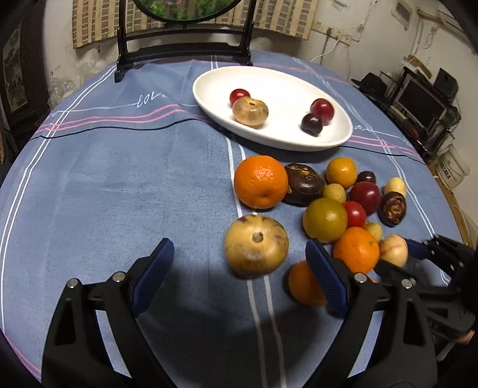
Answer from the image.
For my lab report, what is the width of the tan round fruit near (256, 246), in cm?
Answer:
About 4.4 cm.
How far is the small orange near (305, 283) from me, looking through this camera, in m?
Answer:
About 0.102 m.
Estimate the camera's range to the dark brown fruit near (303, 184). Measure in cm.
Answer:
About 16.1 cm.
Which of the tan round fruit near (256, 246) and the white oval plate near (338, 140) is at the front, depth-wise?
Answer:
The tan round fruit.
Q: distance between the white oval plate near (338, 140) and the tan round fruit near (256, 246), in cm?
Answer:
About 18.3 cm.
